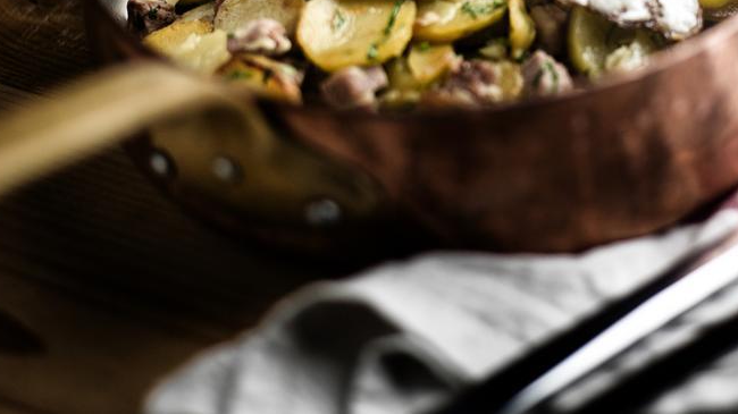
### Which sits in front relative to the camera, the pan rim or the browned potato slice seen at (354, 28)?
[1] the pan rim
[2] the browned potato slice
[1] the pan rim

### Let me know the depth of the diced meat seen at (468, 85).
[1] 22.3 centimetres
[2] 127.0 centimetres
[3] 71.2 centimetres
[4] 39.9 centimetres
[4] 39.9 centimetres

